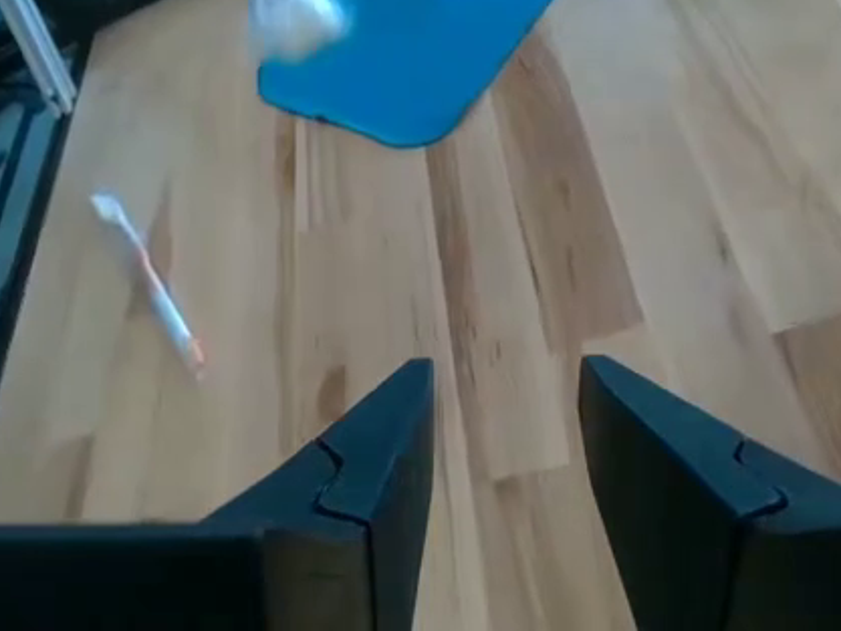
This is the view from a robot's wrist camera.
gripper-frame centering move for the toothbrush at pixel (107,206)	Left: 0.26 metres / down: 0.07 metres.
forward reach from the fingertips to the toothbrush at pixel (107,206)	0.35 metres.
